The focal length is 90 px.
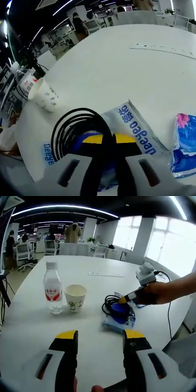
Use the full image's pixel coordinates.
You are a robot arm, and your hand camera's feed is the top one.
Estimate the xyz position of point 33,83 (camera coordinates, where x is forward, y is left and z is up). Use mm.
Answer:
(198, 189, 39)

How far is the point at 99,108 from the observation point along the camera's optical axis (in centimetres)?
16.9

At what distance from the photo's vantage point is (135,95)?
154 millimetres

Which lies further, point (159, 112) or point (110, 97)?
point (110, 97)

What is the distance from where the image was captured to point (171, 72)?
5.67 inches

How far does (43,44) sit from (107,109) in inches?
211.80

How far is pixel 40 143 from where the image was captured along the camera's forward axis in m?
0.17

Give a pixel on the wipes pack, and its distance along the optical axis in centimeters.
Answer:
(138, 129), 10.0 centimeters

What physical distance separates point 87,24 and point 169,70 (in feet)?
9.52

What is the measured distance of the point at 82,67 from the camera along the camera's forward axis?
28.8 centimetres

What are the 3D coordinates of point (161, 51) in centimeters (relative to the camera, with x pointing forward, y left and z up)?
(19.9, -20.7, 15.7)

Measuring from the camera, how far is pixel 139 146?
9.2cm

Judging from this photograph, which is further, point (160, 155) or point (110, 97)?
point (110, 97)

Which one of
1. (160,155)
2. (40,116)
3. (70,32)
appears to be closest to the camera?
(160,155)

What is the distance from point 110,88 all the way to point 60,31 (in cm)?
517.5

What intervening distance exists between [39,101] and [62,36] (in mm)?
4693

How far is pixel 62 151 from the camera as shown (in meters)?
0.12

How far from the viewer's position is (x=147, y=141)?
0.280ft
